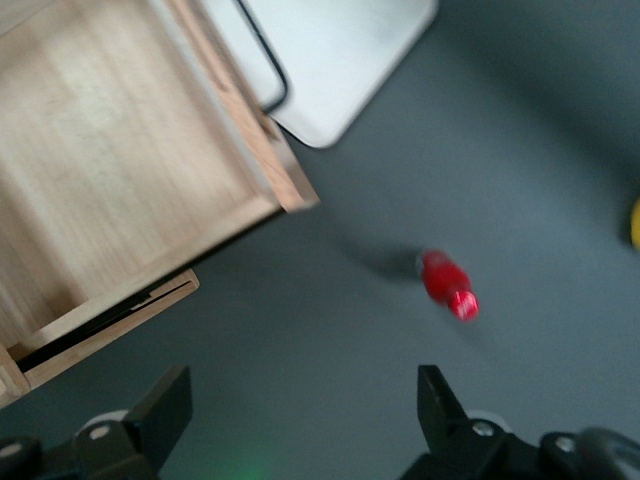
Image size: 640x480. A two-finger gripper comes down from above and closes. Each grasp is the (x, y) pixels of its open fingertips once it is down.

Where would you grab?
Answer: [[434, 306], [474, 276]]

